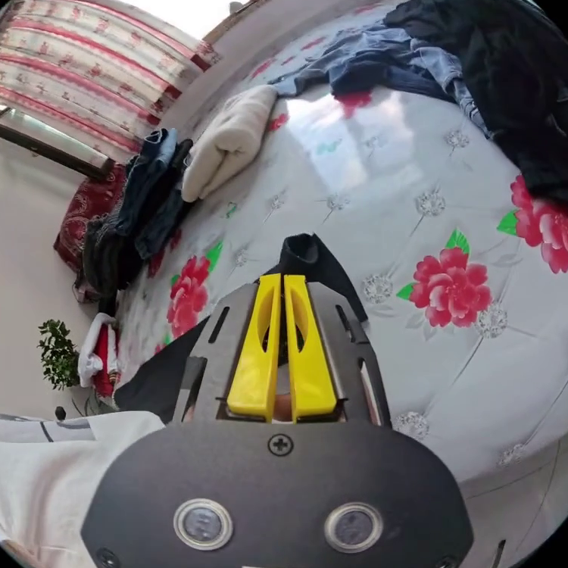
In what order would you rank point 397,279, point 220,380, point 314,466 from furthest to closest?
point 397,279 → point 220,380 → point 314,466

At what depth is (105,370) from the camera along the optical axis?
30.27 inches

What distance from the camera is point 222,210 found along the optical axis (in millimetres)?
521

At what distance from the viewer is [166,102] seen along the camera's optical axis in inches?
47.00

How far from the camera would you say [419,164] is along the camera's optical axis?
236 mm

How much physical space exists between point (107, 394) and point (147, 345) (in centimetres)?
60.7

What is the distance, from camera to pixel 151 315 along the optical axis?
63.4 centimetres

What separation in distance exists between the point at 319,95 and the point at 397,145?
0.340 metres

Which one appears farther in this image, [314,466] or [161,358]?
[161,358]

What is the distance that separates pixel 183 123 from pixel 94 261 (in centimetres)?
149.7

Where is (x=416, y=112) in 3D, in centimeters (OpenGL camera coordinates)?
(23.5, 29.3, -25.2)

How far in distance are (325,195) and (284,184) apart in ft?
0.368

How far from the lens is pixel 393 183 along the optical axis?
255 millimetres

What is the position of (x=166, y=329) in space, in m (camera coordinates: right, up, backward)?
(-0.329, -0.128, -0.532)

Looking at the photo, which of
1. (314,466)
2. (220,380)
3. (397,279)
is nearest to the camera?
(314,466)

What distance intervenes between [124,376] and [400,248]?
1057 mm

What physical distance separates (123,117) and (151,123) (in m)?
0.284

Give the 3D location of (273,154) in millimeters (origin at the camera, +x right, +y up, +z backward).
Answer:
(-22, 314, -458)

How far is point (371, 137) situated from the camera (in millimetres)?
297

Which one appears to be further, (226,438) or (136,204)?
(136,204)

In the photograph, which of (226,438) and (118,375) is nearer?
(226,438)

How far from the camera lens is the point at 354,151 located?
0.312 metres

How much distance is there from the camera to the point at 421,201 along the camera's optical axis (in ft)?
0.738
